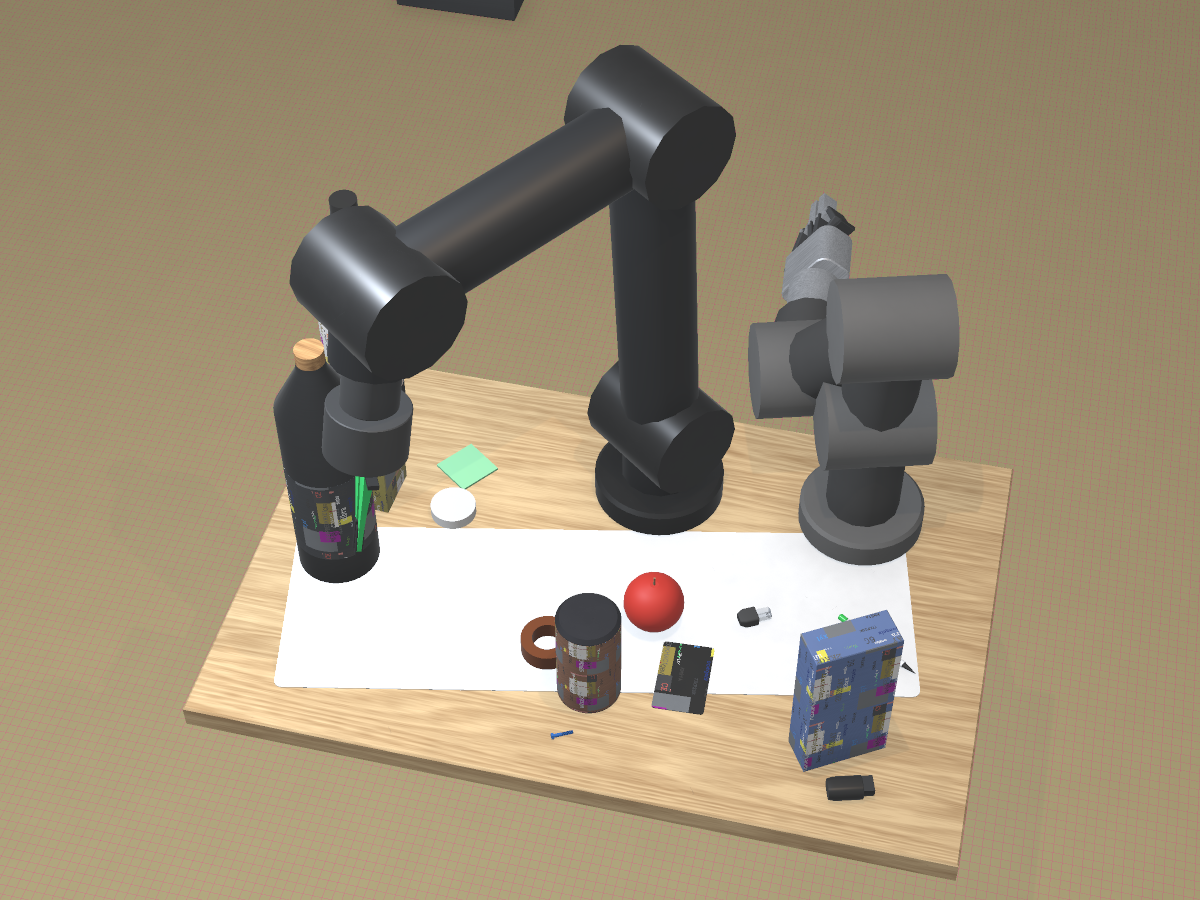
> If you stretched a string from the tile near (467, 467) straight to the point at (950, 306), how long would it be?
0.62 m
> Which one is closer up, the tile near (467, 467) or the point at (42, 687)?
the tile near (467, 467)
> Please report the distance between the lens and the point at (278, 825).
2.86 m
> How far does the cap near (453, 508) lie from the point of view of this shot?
2.23 m
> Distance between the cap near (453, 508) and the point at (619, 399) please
0.23 m
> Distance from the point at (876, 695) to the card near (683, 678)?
0.23 m
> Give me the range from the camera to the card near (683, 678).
2.09 m
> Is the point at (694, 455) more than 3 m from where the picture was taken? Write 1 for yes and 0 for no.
0
